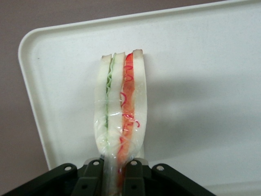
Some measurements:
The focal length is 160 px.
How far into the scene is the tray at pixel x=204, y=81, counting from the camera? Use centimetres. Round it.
20 cm
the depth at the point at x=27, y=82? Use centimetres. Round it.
20 cm
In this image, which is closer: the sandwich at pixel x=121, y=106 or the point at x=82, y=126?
The sandwich at pixel x=121, y=106
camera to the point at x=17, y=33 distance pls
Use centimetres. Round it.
20 cm
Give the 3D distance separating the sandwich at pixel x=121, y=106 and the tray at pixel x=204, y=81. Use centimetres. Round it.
13 cm
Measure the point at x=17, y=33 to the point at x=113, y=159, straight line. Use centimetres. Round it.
20 cm
